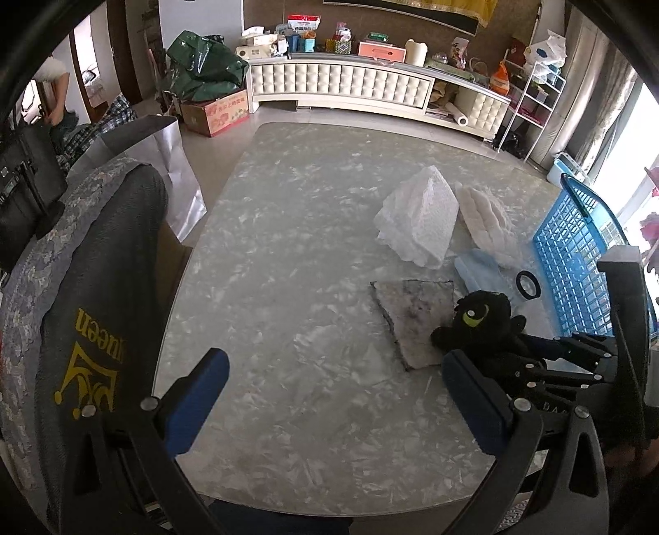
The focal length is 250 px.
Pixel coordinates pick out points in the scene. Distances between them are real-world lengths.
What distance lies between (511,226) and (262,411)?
0.403m

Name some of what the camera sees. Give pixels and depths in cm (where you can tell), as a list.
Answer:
- grey marbled table (288, 255): 26.6 cm
- pale tiled floor (218, 144): 109.6 cm
- long white tufted cabinet (342, 87): 116.9 cm
- cardboard box (214, 113): 103.9 cm
- white wire shelf (531, 107)

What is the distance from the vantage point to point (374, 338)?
0.227 metres

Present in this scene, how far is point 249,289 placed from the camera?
242 millimetres

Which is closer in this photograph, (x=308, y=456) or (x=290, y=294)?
(x=308, y=456)

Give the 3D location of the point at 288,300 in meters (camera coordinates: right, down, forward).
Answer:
(-0.043, 0.024, 0.240)

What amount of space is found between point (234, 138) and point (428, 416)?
141.7 centimetres

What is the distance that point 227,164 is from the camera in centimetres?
100.9

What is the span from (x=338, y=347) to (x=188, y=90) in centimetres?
153.9

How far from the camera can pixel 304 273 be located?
0.842ft

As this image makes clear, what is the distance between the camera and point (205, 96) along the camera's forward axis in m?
0.962

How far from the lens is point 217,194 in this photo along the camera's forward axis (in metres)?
0.907

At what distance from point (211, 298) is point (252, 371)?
0.086m

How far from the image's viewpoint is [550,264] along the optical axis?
0.876ft

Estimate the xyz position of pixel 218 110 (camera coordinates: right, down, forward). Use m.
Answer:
(-0.616, -0.895, 1.041)

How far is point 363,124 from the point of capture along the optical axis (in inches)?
49.89

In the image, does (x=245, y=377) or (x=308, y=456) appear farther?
(x=245, y=377)

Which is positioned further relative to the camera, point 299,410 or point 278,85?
point 278,85
